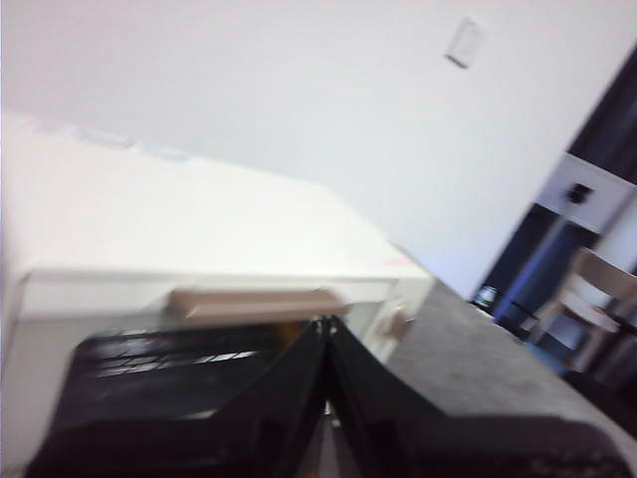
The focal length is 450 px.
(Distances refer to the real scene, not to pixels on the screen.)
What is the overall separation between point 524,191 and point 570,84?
0.350m

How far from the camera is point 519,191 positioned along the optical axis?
1.466 metres

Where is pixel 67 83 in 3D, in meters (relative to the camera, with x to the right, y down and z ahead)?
(-0.351, -0.213, 0.616)

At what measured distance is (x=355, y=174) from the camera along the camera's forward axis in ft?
3.313

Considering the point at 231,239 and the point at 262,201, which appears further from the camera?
the point at 262,201

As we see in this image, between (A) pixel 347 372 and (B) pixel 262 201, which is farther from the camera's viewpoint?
(B) pixel 262 201

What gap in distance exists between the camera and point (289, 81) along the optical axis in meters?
0.794

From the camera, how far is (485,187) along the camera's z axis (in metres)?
1.337

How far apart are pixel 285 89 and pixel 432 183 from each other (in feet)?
1.747

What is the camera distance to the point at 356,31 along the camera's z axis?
81.7 cm

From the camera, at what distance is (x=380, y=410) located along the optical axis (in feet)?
0.262

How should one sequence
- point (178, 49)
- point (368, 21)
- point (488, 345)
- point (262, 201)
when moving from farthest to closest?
point (488, 345), point (368, 21), point (178, 49), point (262, 201)

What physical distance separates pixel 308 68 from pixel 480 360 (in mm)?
611

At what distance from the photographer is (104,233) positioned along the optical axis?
0.258 m

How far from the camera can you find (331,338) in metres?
0.112

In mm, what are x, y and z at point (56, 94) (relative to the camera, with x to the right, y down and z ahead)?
(-366, -198, 617)

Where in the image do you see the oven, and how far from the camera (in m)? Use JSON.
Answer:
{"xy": [149, 383], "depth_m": 0.416}

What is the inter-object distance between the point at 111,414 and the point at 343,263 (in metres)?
0.224
